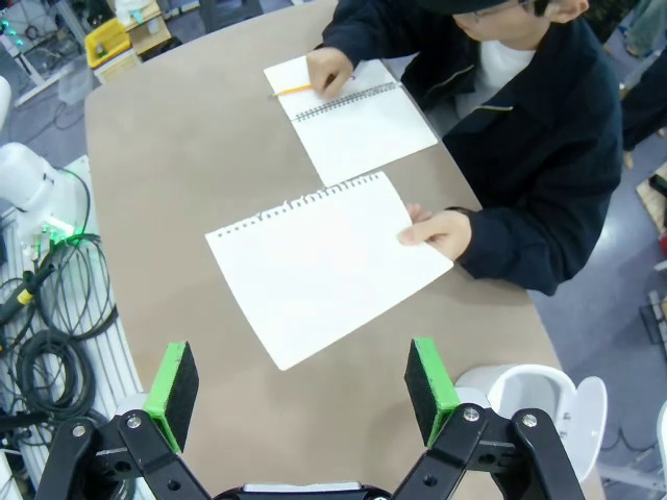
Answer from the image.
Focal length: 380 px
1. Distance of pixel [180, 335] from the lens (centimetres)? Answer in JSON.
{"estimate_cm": 51.6}
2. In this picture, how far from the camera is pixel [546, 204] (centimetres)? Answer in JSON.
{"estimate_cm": 49.6}
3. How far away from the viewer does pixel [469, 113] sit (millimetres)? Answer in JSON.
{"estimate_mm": 621}
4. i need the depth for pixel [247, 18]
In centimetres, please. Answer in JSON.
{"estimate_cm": 184.4}
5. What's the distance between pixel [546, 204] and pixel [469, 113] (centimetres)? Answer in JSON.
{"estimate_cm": 23.3}
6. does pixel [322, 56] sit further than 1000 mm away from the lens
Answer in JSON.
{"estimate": false}
